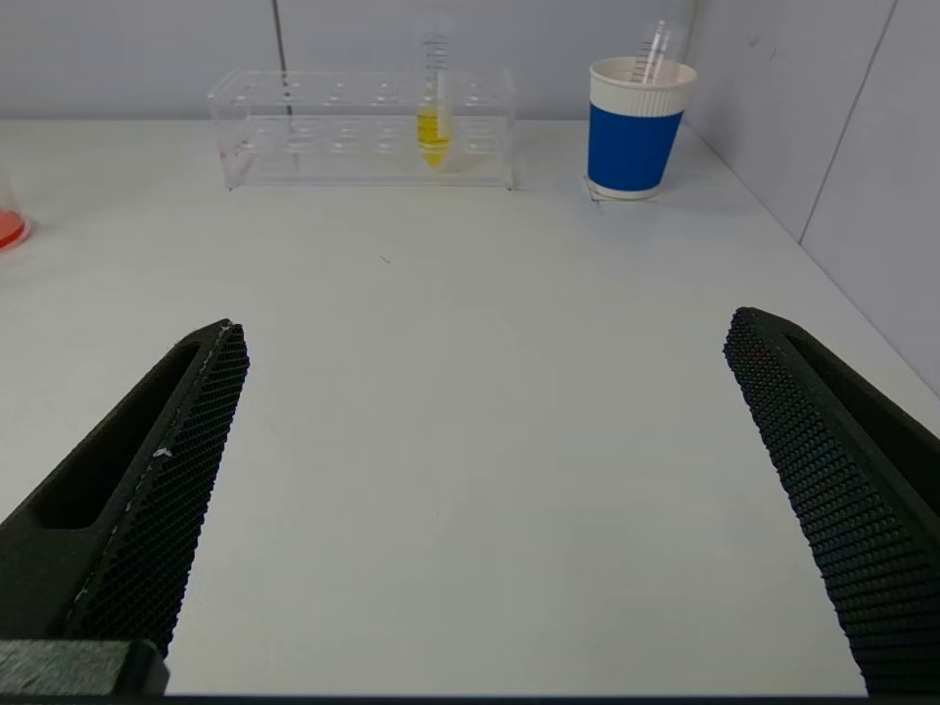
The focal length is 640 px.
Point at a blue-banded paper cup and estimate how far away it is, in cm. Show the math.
Position in the image: (634, 109)
Opposite edges: (639, 197), (643, 84)
Apparent size = √((643 − 639)² + (197 − 84)²) = 113 px
True size ≈ 8.7 cm
Depth = focal length × true size ÷ apparent size = 640 × 8.7 ÷ 113 = 49.3 cm
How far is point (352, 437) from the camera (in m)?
0.302
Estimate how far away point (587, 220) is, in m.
0.477
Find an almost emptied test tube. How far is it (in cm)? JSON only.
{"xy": [435, 135], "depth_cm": 50.4}
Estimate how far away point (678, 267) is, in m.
0.426
